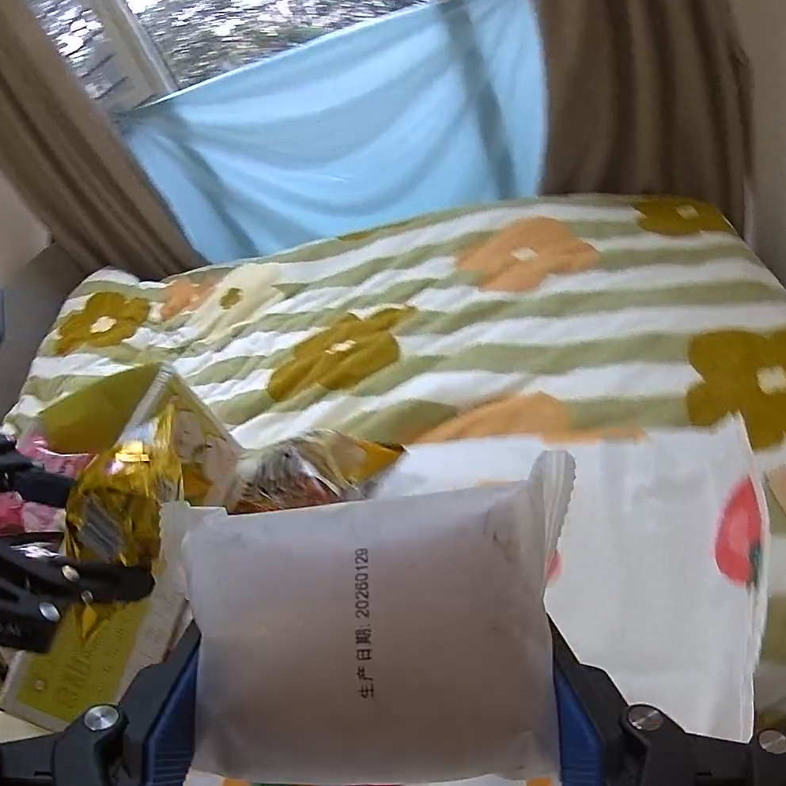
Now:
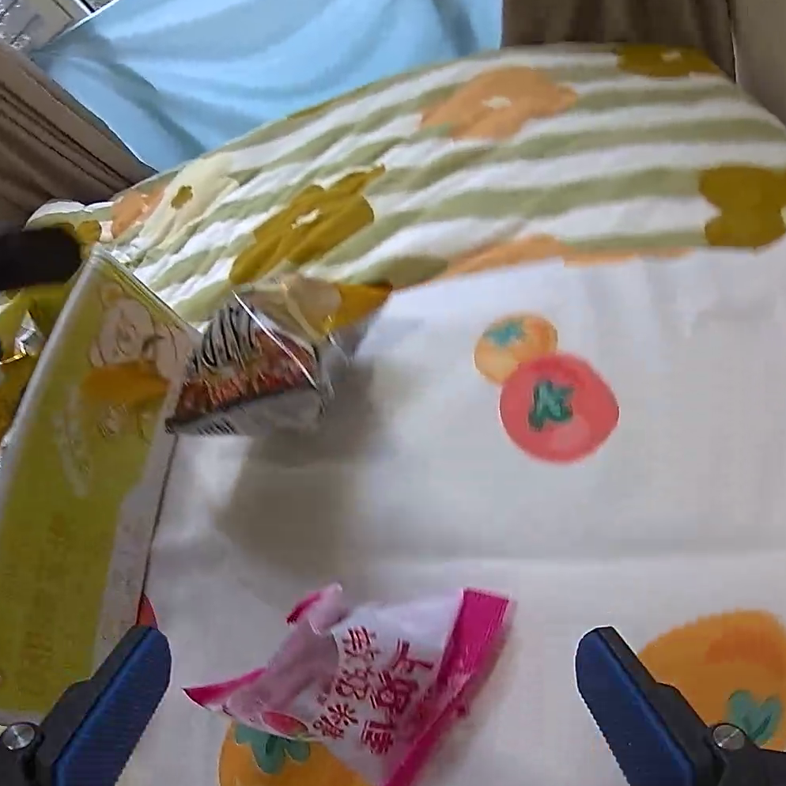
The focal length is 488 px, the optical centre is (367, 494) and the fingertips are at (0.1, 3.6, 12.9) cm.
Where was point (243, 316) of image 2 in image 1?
[293, 461]
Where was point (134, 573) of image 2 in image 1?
[163, 633]
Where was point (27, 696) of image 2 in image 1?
[61, 706]
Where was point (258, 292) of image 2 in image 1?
[306, 442]
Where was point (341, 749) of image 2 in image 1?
out of view
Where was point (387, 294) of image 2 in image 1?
[400, 453]
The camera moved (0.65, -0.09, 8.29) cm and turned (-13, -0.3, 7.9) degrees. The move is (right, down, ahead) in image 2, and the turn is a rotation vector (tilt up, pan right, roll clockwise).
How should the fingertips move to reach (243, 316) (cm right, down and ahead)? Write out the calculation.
Match in image 1: (293, 461)
Lens distortion: too large to triangulate
Depth ≈ 21.5 cm
Right of the camera ≈ -5.9 cm
Down from the camera ≈ -8.4 cm
From the fingertips = (right, down, depth) - fingertips = (-5.9, -8.4, 21.5) - (0.1, 3.6, 12.9) = (-6.0, -12.0, 8.6) cm
Between the fingers? no
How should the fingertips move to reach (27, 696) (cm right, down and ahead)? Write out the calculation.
Match in image 1: (61, 706)
Lens distortion: too large to triangulate
Depth ≈ 19.3 cm
Right of the camera ≈ -17.9 cm
Down from the camera ≈ 10.6 cm
From the fingertips = (right, down, depth) - fingertips = (-17.9, 10.6, 19.3) - (0.1, 3.6, 12.9) = (-18.0, 7.0, 6.4) cm
Between the fingers? no
